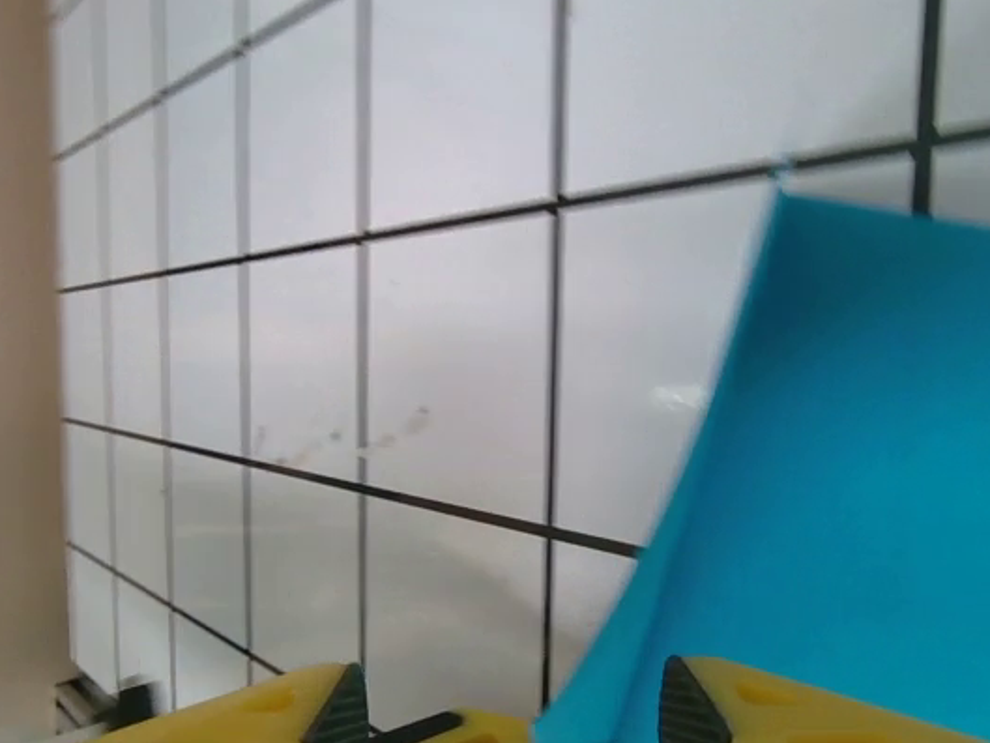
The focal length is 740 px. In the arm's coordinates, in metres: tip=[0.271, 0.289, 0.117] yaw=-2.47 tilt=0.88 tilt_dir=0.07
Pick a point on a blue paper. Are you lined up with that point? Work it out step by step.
Blue paper: at (878, 528)
Going straight down, the gripper lands at: (844, 564)
Gap right in the image ≈ 0.007 m
Gap up in the image ≈ 0.009 m
Image right, in the arm's axes = (cos(yaw), sin(yaw)) = (cos(-2.47), sin(-2.47)) = (-0.783, -0.622)
Image up, in the arm's axes = (-sin(yaw), cos(yaw)) = (0.622, -0.783)
Move = gap right * image right + gap up * image up = 0.007 * (-0.783, -0.622) + 0.009 * (0.622, -0.783) = (0.000, -0.011) m
New position = tip + move = (0.271, 0.289) + (0.000, -0.011) = (0.271, 0.278) m
Distance to move = sqrt(0.000^2 + (-0.011)^2) = 0.011 m
Lined up (within 0.02 m)? 0.011 < 0.02, so yes
